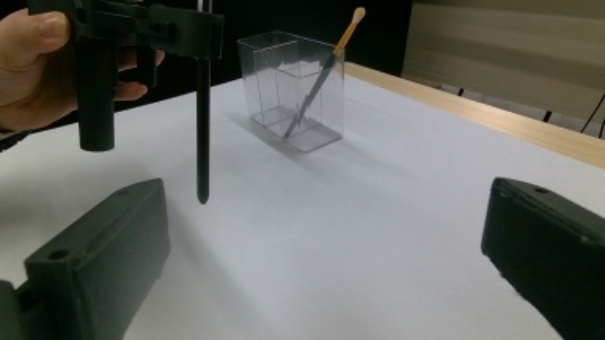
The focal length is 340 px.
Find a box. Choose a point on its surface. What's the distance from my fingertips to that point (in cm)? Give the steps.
Where the fingertips would meet: pixel (321, 189), depth: about 11.2 cm
Box: pixel (296, 92), depth: about 33.4 cm
Ahead = object depth - fingertip depth = 33.4 - 11.2 = 22.2 cm
Right of the fingertips: about -0.7 cm
Down from the fingertips: about -8.2 cm
Total distance = sqrt(ahead^2 + right^2 + down^2) = sqrt(22.2^2 + (-0.7)^2 + (-8.2)^2) = 23.7 cm
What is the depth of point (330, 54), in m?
0.343
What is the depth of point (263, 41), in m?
0.412
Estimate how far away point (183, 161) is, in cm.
37.8
